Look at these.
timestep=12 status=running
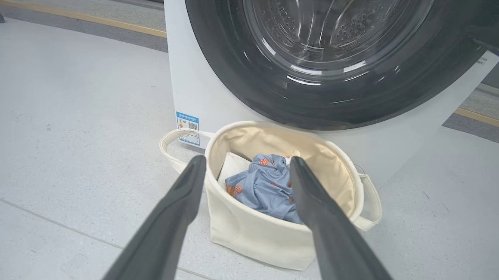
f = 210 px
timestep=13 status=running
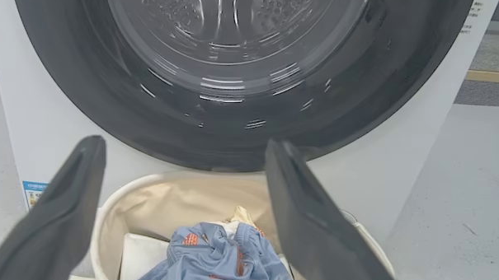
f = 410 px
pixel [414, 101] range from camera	21.6 in
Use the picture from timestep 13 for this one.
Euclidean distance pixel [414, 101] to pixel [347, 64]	4.6 in
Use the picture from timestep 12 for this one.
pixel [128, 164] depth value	25.2 in
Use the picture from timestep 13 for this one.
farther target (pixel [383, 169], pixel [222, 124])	Pixel [383, 169]
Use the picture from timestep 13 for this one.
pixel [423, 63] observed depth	18.8 in
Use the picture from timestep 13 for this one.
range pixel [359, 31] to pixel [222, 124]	7.8 in
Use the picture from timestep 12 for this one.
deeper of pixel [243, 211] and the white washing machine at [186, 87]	The white washing machine at [186, 87]
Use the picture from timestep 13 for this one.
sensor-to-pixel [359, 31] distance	19.1 in
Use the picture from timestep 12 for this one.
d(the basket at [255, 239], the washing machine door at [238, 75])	12.7 in
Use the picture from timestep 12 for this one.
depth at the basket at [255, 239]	15.9 in
